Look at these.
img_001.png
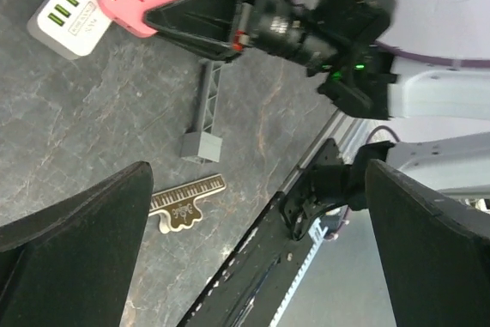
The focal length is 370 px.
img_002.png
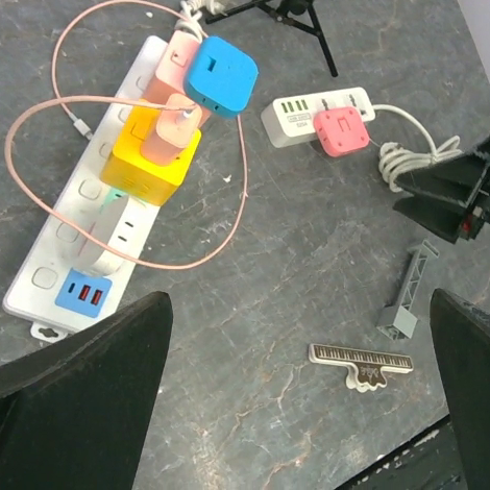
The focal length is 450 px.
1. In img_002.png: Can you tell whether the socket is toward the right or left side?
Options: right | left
left
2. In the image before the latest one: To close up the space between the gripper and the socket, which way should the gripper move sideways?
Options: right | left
left
